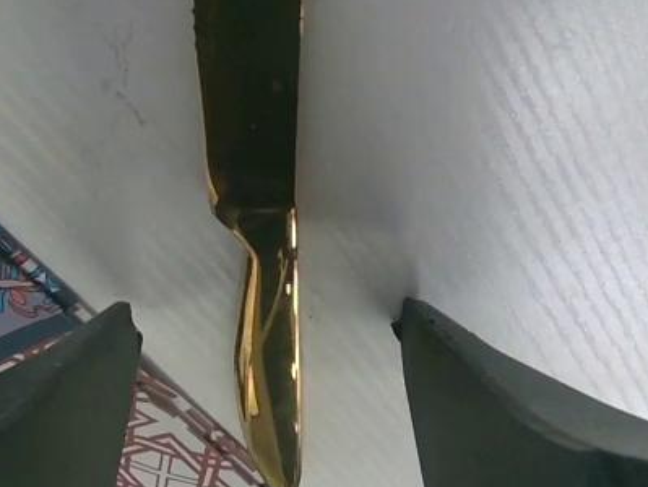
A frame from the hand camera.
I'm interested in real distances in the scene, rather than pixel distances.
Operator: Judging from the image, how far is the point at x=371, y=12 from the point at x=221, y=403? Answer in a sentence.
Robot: The direct distance between the point at x=371, y=12 and the point at x=221, y=403 works out to 11.4 centimeters.
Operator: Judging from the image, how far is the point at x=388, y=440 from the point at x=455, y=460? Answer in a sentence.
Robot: The direct distance between the point at x=388, y=440 and the point at x=455, y=460 works out to 7.9 centimeters.
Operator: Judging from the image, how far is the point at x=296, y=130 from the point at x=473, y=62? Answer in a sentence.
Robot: The direct distance between the point at x=296, y=130 and the point at x=473, y=62 works out to 3.4 centimeters.
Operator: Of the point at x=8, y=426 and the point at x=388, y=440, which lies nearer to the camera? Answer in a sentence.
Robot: Of the point at x=8, y=426 and the point at x=388, y=440, the shallower in depth is the point at x=8, y=426.
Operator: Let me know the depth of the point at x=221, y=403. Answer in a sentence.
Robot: From where the picture was taken, the point at x=221, y=403 is about 17.6 centimeters away.
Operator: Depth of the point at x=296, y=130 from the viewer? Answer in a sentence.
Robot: In camera coordinates, the point at x=296, y=130 has a depth of 12.1 centimeters.
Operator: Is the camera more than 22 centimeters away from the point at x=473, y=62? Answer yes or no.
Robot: No.
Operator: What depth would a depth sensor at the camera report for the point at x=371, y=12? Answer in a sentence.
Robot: In this image, the depth of the point at x=371, y=12 is roughly 10.9 centimeters.
